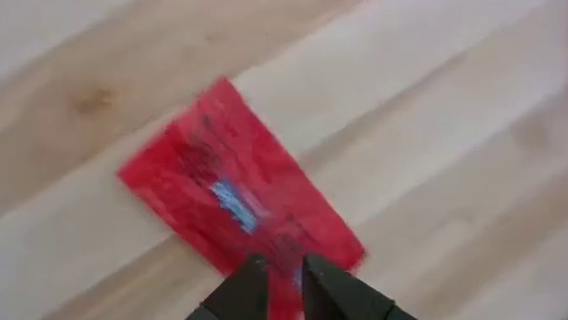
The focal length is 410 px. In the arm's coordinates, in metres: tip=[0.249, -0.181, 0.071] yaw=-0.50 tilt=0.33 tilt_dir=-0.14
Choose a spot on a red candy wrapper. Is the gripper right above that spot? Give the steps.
Red candy wrapper: pixel (238, 207)
Where the gripper would land: (217, 202)
Gap right in the image: about 0.010 m
Gap up in the image: about -0.002 m
Image right, in the arm's axes = (cos(yaw), sin(yaw)) = (cos(-0.50), sin(-0.50)) = (0.878, -0.479)
Image up, in the arm's axes = (-sin(yaw), cos(yaw)) = (0.479, 0.878)
Move = gap right * image right + gap up * image up = 0.010 * (0.878, -0.479) + (-0.002) * (0.479, 0.878) = (0.008, -0.007) m
Target = tip + move = (0.249, -0.181) + (0.008, -0.007) = (0.257, -0.188) m
Length of the move = sqrt(0.008^2 + (-0.007)^2) = 0.011 m
Lined up (within 0.02 m)? 0.011 < 0.02, so yes
